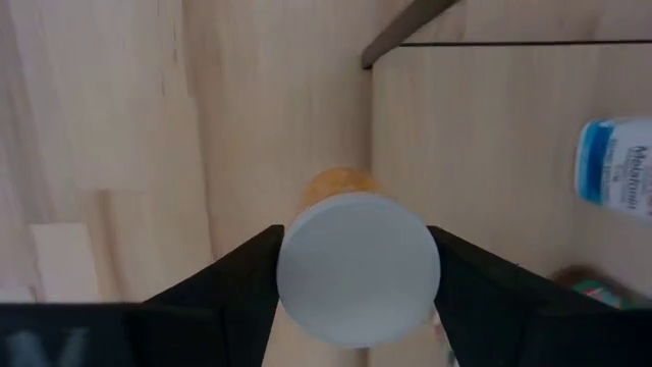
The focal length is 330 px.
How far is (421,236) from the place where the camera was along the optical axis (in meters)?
0.087

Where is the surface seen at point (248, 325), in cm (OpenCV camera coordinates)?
(-1.7, 2.9, 7.0)

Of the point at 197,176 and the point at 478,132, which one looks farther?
the point at 197,176

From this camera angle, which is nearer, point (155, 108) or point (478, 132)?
point (478, 132)

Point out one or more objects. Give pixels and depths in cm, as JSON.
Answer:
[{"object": "orange bottle", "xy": [357, 267], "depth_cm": 8.7}]

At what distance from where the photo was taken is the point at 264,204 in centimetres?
24.7

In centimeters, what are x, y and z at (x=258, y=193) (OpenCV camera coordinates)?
(-5.2, 0.5, 24.5)

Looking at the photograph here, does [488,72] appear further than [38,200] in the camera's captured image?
No

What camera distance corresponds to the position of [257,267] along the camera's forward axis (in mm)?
75

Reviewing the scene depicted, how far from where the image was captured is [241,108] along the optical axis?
230 millimetres

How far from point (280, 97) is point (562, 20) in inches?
7.86

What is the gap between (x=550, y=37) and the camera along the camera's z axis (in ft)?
0.737

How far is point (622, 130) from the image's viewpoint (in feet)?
0.554

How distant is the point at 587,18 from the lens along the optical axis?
0.222m

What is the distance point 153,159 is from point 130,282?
0.103 metres

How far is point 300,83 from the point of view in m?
0.227

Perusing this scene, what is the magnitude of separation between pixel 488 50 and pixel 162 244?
0.844ft

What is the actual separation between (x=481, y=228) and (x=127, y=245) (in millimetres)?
256
